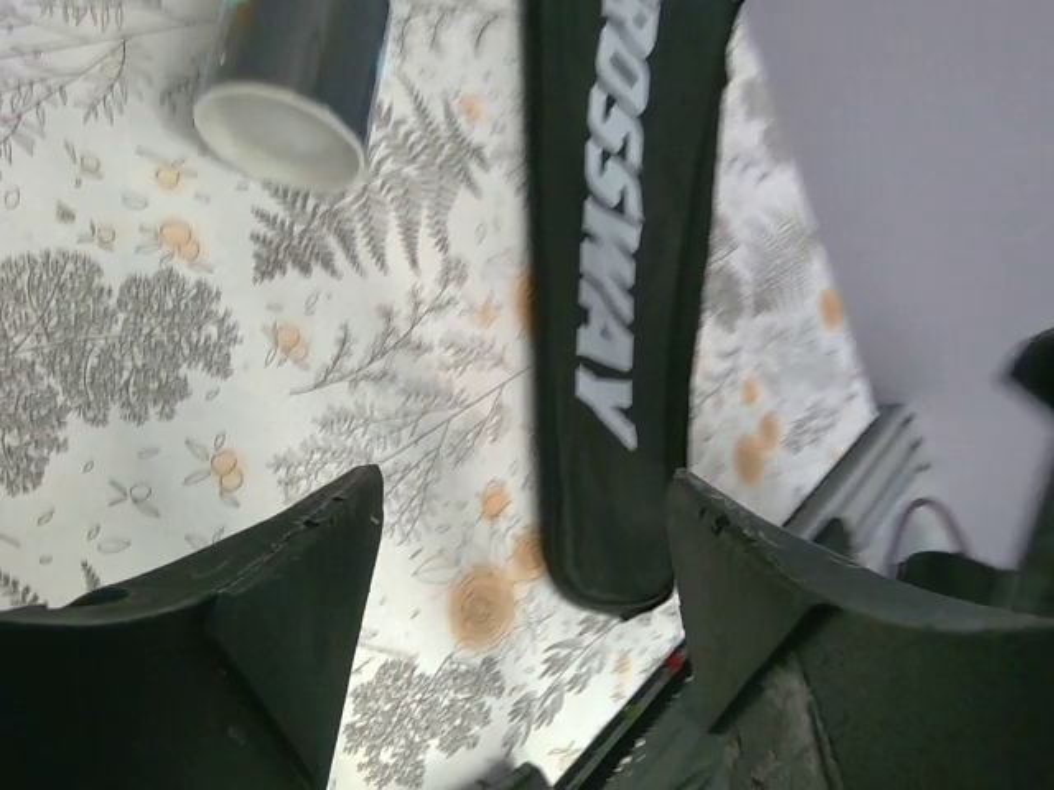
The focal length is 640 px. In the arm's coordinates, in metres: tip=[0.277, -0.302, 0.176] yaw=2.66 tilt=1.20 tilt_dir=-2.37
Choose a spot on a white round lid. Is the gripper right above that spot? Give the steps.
White round lid: pixel (284, 139)
Spot straight below the gripper: (285, 508)
Offset right in the image ≈ -0.026 m
Offset up in the image ≈ 0.149 m
Image right, in the arm's axes = (cos(yaw), sin(yaw)) = (cos(2.66), sin(2.66)) = (-0.886, 0.463)
Image up, in the arm's axes = (-sin(yaw), cos(yaw)) = (-0.463, -0.886)
Move = offset right × image right + offset up × image up = -0.026 × (-0.886, 0.463) + 0.149 × (-0.463, -0.886) = (-0.046, -0.144) m
New position = tip + move = (0.277, -0.302) + (-0.046, -0.144) = (0.231, -0.446) m
Distance to move = √((-0.046)² + (-0.144)²) = 0.151 m
Lined up (within 0.02 m)? 0.151 ≥ 0.02, so no
